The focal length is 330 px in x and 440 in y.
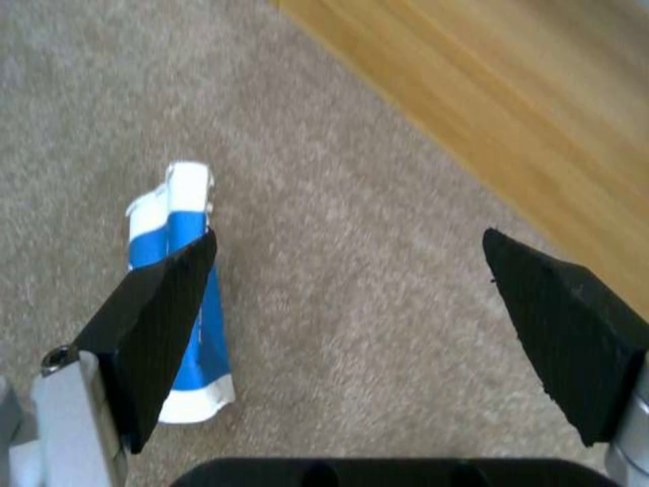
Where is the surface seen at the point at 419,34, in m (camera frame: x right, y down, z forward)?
(0.099, -0.167, 0.344)

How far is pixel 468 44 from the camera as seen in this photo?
0.33 meters

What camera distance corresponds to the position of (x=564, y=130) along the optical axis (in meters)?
0.32

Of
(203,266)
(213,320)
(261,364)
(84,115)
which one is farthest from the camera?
(84,115)

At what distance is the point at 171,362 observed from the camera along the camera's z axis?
0.09 metres

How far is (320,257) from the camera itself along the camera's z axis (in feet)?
0.95

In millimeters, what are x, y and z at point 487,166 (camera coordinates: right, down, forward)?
(186, -67, 374)

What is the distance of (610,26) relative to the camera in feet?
1.48

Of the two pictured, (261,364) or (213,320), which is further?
(261,364)

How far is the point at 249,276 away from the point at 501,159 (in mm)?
292

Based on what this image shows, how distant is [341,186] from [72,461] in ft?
0.96

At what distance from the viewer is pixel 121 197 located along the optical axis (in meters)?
0.26

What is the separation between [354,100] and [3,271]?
1.091 ft

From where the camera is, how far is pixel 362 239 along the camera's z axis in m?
0.31

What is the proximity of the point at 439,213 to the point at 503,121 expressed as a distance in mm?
99

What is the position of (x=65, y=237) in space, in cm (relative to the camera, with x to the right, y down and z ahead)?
(-19.0, -0.4, 23.6)

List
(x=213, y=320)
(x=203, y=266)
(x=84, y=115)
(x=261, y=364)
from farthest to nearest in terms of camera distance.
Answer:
(x=84, y=115) → (x=261, y=364) → (x=213, y=320) → (x=203, y=266)

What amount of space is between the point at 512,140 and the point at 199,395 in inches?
13.76

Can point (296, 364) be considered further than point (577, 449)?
No

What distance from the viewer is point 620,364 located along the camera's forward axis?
72mm

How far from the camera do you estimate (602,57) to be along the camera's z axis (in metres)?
0.40

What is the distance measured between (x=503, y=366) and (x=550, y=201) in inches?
6.27
